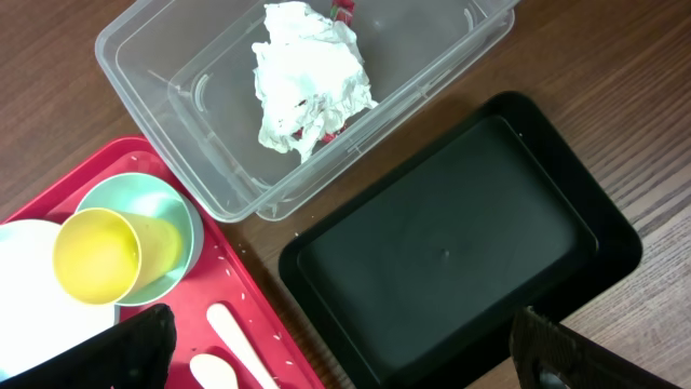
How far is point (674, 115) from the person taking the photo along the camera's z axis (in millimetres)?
332

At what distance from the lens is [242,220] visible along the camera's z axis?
358 millimetres

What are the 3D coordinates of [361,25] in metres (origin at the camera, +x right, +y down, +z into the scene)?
(0.019, -0.171, 0.356)

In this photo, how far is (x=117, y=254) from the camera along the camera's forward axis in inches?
12.27

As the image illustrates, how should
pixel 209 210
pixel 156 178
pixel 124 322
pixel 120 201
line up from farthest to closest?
pixel 120 201 > pixel 156 178 > pixel 209 210 > pixel 124 322

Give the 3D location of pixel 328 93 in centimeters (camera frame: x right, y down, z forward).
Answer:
(-1.3, -9.2, 32.2)

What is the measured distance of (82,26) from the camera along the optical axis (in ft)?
1.262

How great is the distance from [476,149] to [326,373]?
26.4 cm

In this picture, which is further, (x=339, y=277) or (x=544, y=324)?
(x=339, y=277)

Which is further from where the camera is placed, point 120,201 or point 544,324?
point 120,201

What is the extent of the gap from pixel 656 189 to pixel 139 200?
50.2 cm

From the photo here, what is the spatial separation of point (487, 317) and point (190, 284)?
29.5cm

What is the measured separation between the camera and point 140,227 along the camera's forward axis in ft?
0.937

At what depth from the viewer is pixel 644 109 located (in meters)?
0.334

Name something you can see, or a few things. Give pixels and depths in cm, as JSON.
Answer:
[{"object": "tub", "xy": [173, 86], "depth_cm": 35.7}, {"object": "black tray", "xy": [454, 259], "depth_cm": 33.9}]

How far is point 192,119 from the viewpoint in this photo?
0.359 metres

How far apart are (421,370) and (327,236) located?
0.515 feet

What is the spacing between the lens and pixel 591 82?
339 mm
